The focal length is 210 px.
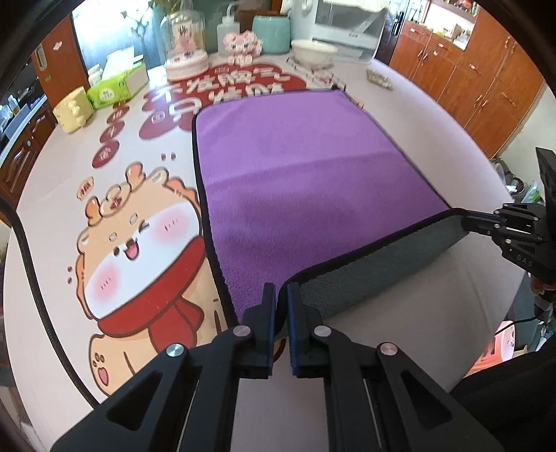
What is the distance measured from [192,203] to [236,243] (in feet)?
0.228

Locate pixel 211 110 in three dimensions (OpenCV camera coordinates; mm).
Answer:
(-101, -195, 281)

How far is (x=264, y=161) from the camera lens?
0.236 m

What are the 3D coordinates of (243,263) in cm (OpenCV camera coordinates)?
(-2.9, 2.4, 18.3)

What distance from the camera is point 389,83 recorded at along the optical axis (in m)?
0.419

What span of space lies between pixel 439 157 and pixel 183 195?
1.398 ft

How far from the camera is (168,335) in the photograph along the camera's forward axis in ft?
0.503

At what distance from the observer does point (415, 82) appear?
1326 millimetres

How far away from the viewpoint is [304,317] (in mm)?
86

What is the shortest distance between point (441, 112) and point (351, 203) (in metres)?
0.551

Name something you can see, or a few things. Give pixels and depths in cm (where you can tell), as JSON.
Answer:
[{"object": "tissue box", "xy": [116, 89]}, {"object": "tablecloth", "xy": [132, 250], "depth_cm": 18.3}, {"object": "grey underside", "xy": [375, 268], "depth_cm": 15.1}, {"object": "purple towel", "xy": [299, 181], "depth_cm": 22.7}, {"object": "yellow cup", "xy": [73, 113]}, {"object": "glass dome", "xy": [184, 45]}]

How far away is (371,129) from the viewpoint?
0.950 feet

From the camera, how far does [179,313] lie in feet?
0.535

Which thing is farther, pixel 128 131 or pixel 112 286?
pixel 128 131

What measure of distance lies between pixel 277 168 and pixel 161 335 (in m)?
0.207

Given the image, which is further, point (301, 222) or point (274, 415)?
point (301, 222)

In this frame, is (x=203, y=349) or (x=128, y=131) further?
(x=128, y=131)

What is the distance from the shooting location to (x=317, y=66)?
0.389 m
